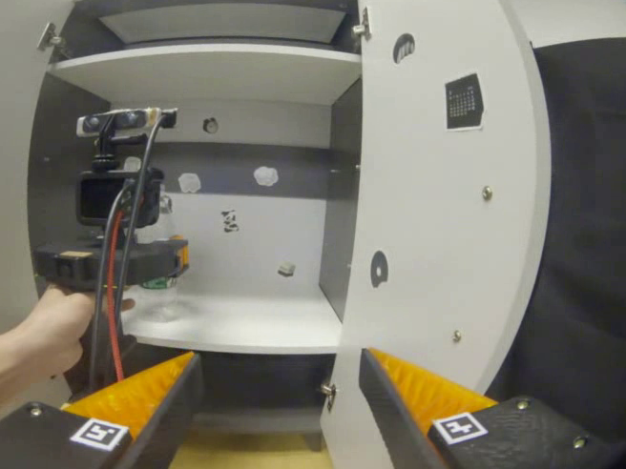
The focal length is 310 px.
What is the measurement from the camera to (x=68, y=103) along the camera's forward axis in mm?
356

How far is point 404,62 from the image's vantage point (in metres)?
0.250

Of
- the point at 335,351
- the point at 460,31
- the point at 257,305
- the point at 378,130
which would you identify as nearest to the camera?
the point at 460,31

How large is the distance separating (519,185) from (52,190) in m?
0.590

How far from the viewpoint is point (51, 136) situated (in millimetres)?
332

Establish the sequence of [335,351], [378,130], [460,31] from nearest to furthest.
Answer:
1. [460,31]
2. [378,130]
3. [335,351]

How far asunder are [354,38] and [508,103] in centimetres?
35.2

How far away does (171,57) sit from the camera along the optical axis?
0.338 m

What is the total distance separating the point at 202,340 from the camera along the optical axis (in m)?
0.371

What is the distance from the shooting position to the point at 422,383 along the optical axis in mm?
108

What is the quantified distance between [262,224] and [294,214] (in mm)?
70

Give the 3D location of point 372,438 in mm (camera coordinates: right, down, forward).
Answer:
(76, 258, 264)

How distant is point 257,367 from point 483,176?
0.655 metres

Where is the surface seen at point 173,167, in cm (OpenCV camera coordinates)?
(-29.0, -16.1, 57.7)

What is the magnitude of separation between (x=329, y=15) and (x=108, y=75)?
443 mm

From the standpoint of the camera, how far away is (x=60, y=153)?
0.372 meters

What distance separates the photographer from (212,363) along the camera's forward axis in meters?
0.624

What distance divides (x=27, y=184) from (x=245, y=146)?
43.1cm

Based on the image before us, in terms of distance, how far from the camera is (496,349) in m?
0.141

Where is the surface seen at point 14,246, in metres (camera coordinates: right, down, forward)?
(-0.400, 0.021, 0.262)

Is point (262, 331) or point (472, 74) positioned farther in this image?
point (262, 331)

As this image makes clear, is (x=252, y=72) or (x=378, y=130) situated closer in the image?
(x=378, y=130)

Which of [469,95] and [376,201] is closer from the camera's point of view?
[469,95]
